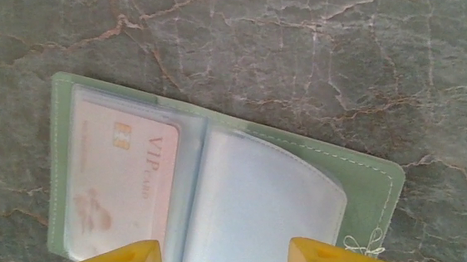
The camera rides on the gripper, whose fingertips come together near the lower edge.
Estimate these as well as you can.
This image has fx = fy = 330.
Need depth of the sage-green card holder located at (368, 175) from the camera.
A: 117 millimeters
B: 243 millimeters
C: 504 millimeters
D: 57 millimeters
A

How far must the arm move sideways so the gripper is aligned with the sage-green card holder located at (368, 175)?
A: right by 53 millimeters
B: left by 53 millimeters
A

vertical offset of the sage-green card holder located at (368, 175) from the tool axis in the gripper's frame? I need it in mm.
up by 7 millimeters

